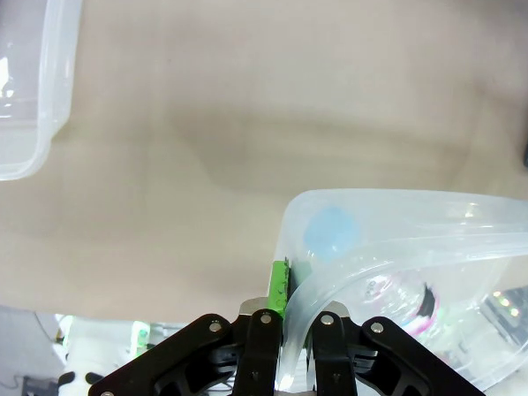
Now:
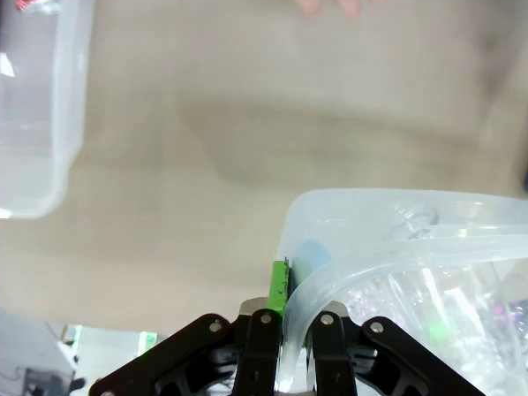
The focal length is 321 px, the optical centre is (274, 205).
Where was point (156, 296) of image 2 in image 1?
[146, 279]
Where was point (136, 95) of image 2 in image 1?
[124, 63]
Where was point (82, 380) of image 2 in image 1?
[72, 374]
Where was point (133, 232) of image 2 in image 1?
[121, 207]
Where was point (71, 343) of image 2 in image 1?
[61, 340]
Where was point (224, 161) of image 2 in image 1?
[214, 128]
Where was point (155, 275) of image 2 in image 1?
[144, 255]
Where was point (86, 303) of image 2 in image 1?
[73, 289]
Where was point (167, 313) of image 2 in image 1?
[157, 298]
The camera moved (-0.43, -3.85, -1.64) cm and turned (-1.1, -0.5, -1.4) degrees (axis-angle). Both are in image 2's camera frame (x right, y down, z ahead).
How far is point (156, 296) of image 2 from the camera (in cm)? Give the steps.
Match in image 1: (146, 279)
Lens distortion: too large to triangulate
Estimated depth ≈ 39.6 cm
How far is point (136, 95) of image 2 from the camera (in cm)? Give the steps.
Match in image 1: (124, 63)
Lens distortion: too large to triangulate
Estimated depth ≈ 27.9 cm
